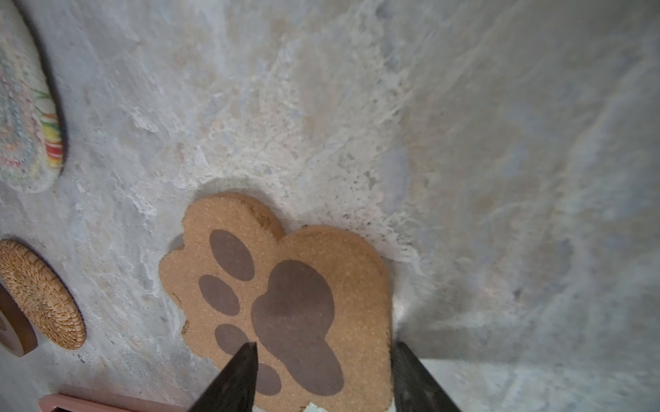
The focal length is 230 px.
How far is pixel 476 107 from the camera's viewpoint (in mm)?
66

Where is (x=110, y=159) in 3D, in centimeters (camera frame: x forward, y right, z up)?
(11.6, -11.2, 2.2)

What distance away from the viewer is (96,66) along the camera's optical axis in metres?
0.102

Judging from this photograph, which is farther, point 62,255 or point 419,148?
point 62,255

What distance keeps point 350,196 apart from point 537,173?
0.051m

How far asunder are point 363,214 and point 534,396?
86 millimetres

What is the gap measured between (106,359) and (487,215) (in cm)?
31.1

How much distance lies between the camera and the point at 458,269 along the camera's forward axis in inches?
3.10

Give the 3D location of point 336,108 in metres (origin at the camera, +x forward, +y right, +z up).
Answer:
(0.077, 0.002, 0.028)

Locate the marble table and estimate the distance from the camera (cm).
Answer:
[521, 160], 6.6 cm

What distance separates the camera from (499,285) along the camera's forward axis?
7.6 centimetres

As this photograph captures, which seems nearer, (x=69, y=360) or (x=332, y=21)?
(x=332, y=21)

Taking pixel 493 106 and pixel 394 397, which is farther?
pixel 394 397

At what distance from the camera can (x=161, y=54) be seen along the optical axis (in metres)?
0.091

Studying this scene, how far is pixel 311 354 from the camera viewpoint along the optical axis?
0.101 meters

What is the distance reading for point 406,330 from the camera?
91 mm

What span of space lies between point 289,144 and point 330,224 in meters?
0.031

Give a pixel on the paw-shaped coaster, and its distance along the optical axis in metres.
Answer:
(351,268), 0.084 metres

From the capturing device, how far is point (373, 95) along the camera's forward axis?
73 millimetres
